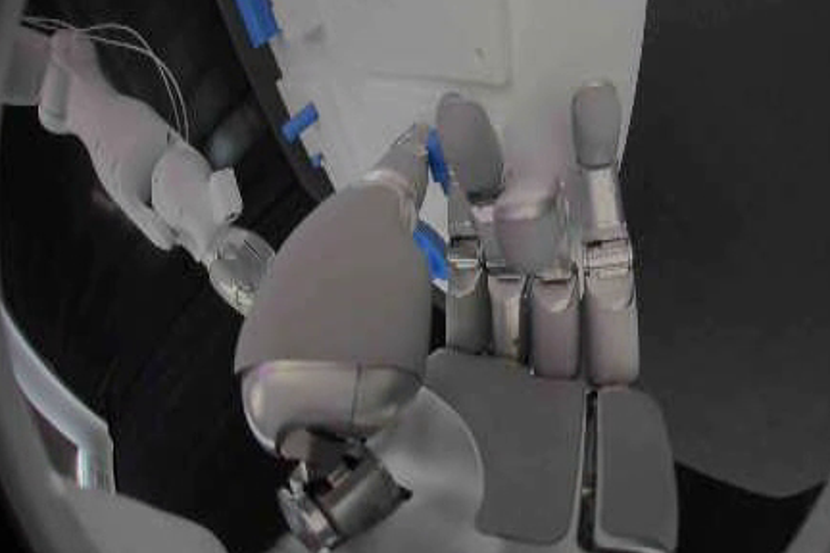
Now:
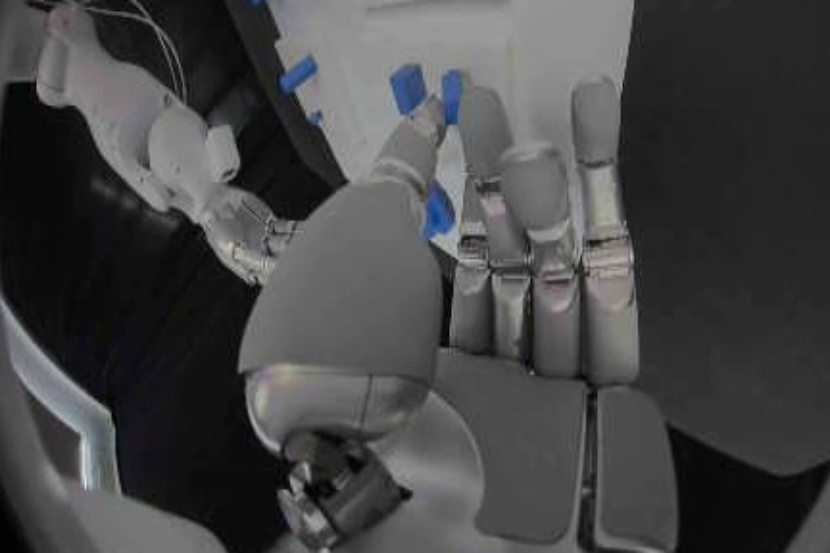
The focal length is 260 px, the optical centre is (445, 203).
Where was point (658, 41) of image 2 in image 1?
[654, 134]
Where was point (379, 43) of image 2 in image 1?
[379, 105]
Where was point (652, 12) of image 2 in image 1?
[650, 108]
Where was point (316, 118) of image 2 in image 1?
[318, 158]
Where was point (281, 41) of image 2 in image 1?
[282, 81]
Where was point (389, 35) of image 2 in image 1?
[389, 100]
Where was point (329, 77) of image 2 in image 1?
[331, 126]
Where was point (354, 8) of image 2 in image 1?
[354, 68]
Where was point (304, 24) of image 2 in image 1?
[305, 71]
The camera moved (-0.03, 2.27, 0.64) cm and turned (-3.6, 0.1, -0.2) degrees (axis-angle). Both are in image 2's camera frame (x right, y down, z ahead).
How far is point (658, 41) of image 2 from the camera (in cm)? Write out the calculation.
In image 1: (654, 134)
Lens distortion: too large to triangulate
Depth ≈ 6.8 cm
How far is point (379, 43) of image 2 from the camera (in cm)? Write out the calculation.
In image 1: (379, 105)
Lens distortion: too large to triangulate
Depth ≈ 16.2 cm
